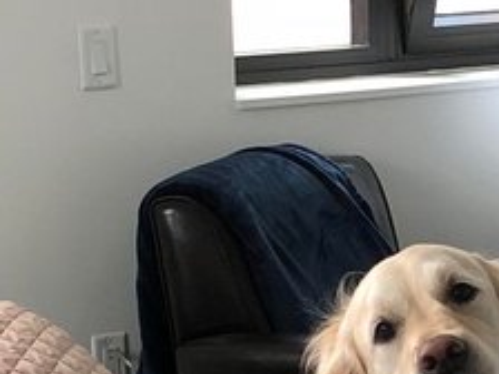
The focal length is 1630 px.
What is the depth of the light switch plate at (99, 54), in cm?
352.5
